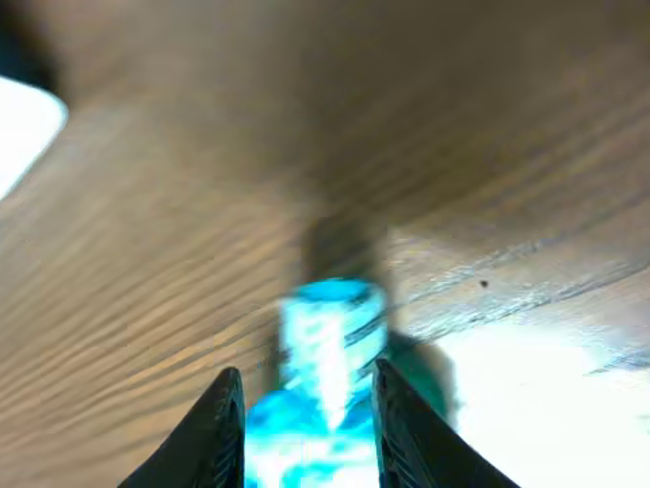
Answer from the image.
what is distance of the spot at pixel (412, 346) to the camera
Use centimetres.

15.2cm

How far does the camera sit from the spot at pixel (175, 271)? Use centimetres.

17.8cm

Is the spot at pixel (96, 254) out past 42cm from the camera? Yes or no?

No

